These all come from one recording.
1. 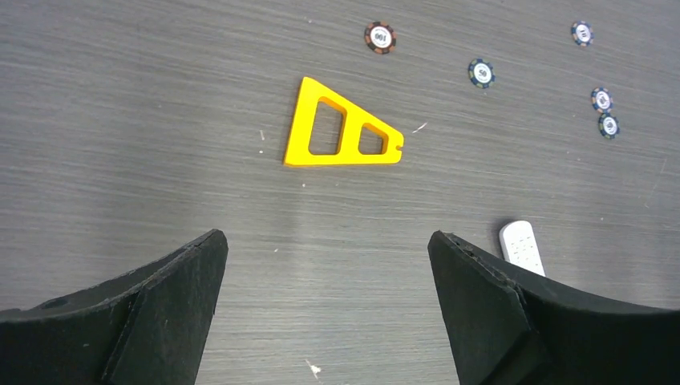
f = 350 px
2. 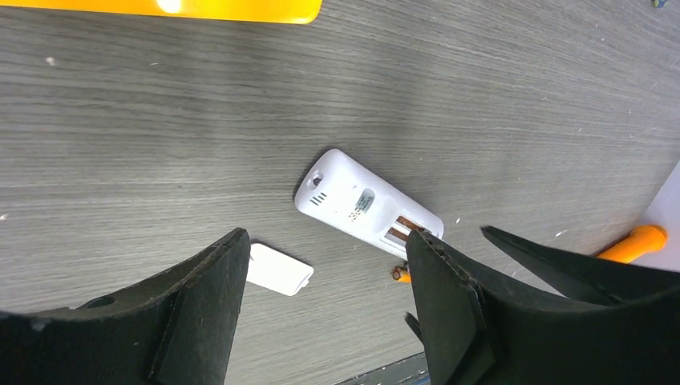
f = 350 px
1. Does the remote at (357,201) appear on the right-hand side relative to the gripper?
Yes.
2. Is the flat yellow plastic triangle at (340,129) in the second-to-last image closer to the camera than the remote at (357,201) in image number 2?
No.
